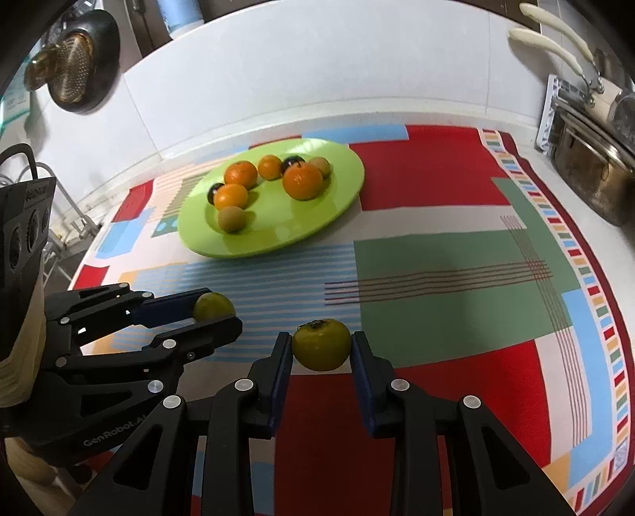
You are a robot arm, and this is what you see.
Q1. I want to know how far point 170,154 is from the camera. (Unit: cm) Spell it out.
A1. thirty-five centimetres

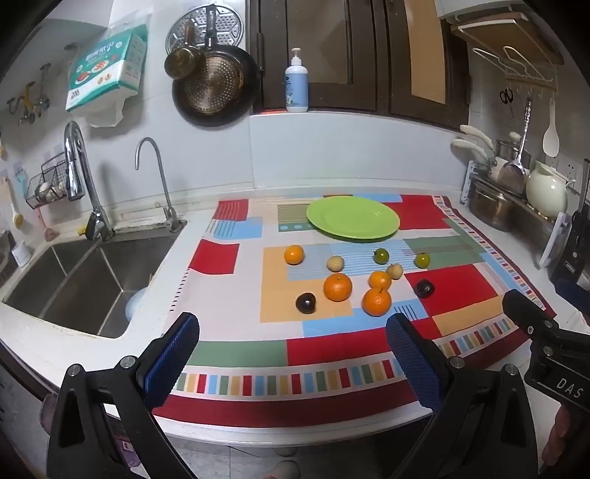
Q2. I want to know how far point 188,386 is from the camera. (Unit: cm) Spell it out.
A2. twenty centimetres

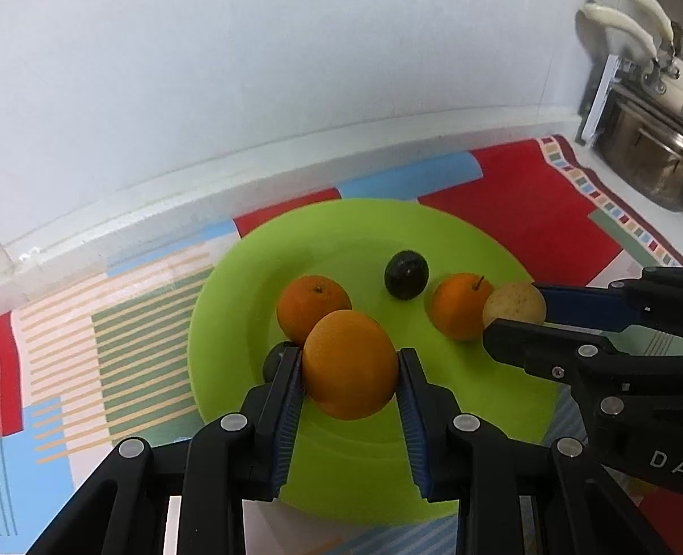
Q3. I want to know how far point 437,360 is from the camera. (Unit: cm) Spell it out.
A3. nineteen centimetres

